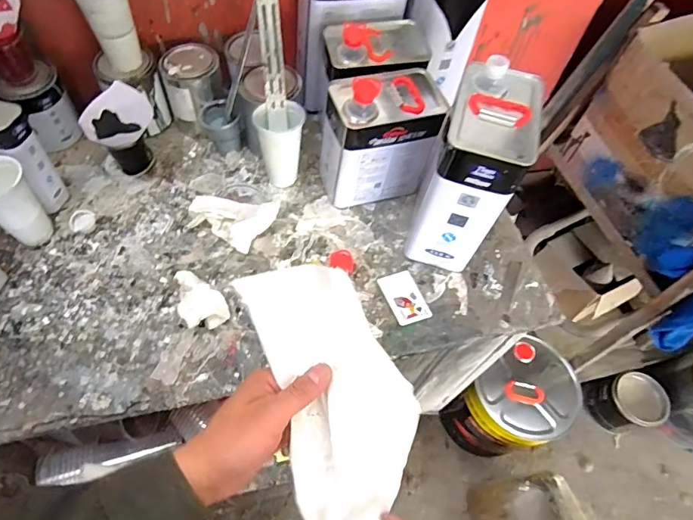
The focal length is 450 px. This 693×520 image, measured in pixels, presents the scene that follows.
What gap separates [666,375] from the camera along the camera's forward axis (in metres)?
1.451

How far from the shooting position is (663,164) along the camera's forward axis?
33.09 inches

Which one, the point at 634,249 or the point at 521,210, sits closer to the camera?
the point at 634,249

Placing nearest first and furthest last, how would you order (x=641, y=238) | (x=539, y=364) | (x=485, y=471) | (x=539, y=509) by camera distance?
(x=641, y=238)
(x=539, y=509)
(x=539, y=364)
(x=485, y=471)

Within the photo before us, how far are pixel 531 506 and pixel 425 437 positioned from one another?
0.405 metres

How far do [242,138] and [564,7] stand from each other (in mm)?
637

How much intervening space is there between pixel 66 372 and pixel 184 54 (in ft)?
1.818

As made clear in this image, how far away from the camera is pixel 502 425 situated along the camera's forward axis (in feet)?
3.750

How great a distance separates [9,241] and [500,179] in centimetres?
75.6

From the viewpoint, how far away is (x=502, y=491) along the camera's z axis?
1115 millimetres

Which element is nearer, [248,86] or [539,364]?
[248,86]

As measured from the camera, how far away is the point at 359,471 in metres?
0.411

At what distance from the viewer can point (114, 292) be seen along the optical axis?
675mm

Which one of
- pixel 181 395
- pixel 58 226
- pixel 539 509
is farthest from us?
pixel 539 509

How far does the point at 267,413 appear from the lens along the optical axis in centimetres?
32.3

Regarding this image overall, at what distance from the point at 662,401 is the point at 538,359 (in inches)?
16.59

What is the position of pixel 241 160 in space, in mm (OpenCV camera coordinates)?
(-201, -187, 843)

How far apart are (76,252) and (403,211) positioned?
21.90 inches

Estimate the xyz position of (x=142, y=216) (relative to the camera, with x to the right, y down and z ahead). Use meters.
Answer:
(-0.353, -0.075, 0.754)

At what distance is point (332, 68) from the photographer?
0.721m

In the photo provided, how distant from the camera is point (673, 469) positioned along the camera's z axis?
55.30 inches

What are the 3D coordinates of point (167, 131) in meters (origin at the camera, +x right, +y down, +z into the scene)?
(-0.356, -0.254, 0.870)

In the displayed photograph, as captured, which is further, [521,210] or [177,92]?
[521,210]
